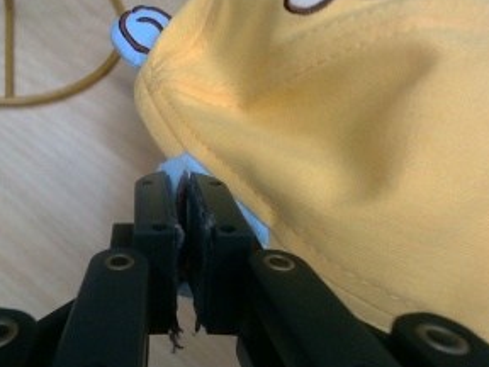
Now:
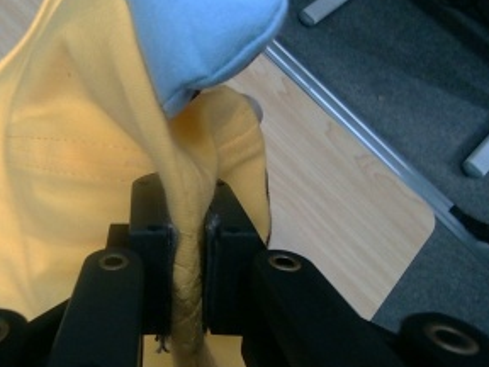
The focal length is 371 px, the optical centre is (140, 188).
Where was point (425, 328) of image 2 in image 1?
on the gripper
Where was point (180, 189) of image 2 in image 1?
moved
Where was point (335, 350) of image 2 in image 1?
on the gripper
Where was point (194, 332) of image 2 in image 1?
moved
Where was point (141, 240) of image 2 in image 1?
on the gripper
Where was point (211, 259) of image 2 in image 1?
on the gripper
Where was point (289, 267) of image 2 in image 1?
on the gripper
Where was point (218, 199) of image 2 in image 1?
on the gripper
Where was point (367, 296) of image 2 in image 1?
out of view
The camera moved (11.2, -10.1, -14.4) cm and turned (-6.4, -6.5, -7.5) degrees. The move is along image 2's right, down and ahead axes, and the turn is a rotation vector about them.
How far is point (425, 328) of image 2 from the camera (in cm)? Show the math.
Same point in image 1: it moves with the camera, so can't triangulate
Depth ≈ 5.6 cm
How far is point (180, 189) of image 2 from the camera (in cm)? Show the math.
Same point in image 1: it moved, so can't triangulate
Depth ≈ 8.7 cm
